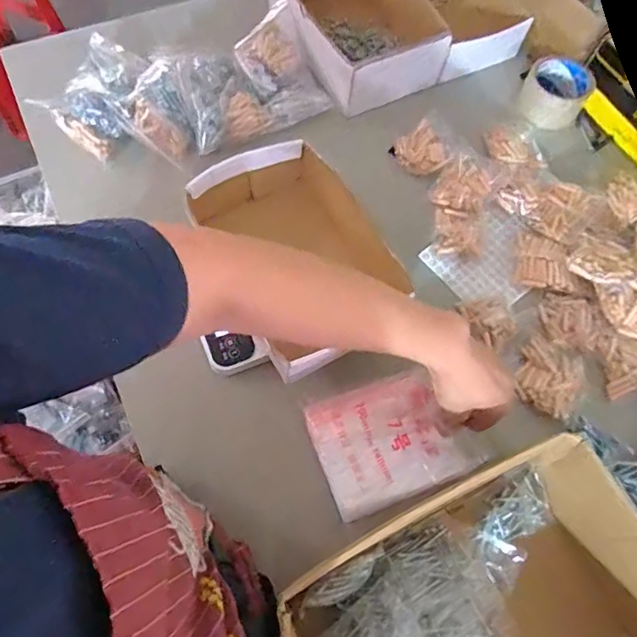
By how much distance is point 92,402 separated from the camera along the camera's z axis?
0.801 m

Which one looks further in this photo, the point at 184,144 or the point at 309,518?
the point at 184,144

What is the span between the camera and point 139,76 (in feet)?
2.328

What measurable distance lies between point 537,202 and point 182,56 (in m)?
0.530

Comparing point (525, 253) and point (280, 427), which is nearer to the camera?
point (280, 427)

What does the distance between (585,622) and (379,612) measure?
0.285m

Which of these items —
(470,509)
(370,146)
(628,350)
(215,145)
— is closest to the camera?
(470,509)

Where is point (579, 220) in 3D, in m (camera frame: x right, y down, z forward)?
(0.340, -0.127, 0.669)

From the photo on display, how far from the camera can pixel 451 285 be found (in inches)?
25.83

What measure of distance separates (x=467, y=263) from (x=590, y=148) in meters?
0.271

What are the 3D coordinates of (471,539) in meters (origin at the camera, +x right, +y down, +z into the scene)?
(0.153, 0.221, 0.514)

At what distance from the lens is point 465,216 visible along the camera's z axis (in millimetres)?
663

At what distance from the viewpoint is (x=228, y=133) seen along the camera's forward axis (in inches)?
27.01

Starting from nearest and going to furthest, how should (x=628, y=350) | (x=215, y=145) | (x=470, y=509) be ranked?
(x=470, y=509), (x=628, y=350), (x=215, y=145)

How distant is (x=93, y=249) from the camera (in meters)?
0.253

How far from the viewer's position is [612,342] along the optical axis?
61.0cm

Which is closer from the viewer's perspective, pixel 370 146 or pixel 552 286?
pixel 552 286

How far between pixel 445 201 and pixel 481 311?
6.29 inches

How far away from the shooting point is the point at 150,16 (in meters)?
0.805

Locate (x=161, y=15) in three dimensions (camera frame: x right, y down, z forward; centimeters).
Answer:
(-24.7, -47.7, 80.9)

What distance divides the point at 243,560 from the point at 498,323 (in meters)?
0.381

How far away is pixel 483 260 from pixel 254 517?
1.388ft

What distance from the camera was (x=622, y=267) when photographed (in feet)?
2.054
